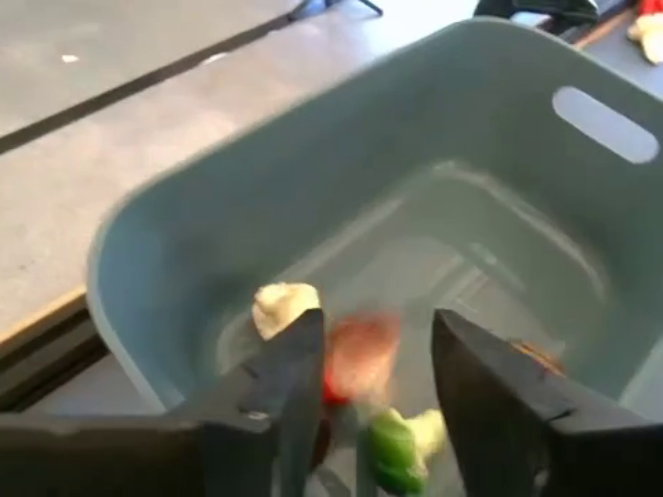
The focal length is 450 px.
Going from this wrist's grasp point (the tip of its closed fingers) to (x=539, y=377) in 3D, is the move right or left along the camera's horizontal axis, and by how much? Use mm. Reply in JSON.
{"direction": "right", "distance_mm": 21}

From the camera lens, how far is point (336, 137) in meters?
0.183

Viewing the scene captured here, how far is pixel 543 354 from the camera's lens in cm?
19.4

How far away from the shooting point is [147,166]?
132.2 cm

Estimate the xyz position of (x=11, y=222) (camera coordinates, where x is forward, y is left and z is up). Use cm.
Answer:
(119.8, 85.4, 6.8)

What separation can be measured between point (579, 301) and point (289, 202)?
0.144 meters

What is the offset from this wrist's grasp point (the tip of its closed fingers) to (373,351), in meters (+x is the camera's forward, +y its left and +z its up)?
(0.066, -0.005, -0.020)

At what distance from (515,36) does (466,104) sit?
3.7 cm

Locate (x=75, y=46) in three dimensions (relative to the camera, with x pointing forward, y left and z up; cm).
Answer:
(162.8, 92.9, 73.4)

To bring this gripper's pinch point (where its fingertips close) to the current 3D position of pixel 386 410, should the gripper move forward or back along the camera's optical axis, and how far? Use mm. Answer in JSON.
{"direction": "forward", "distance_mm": 56}

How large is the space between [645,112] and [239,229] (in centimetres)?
16.7

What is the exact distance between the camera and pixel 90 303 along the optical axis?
11.4 centimetres

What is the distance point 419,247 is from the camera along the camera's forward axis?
0.729 ft

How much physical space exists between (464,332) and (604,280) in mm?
160

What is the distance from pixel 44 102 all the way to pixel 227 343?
5.426ft

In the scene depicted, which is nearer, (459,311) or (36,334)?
(36,334)

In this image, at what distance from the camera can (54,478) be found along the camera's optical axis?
1.41 inches

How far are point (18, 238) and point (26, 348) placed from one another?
122.8 centimetres

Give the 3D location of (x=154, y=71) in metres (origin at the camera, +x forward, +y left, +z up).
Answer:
(1.563, 0.617, 0.618)

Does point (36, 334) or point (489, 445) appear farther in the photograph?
point (36, 334)

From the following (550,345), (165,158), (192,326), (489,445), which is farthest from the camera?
(165,158)

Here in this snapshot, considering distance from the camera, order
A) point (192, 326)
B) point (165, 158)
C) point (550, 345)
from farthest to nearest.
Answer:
point (165, 158) > point (550, 345) > point (192, 326)

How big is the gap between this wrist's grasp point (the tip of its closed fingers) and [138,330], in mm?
69

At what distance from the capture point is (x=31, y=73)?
1.550 metres

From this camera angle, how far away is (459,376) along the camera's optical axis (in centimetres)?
8.5

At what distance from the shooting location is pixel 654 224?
0.185 m

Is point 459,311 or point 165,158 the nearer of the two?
point 459,311
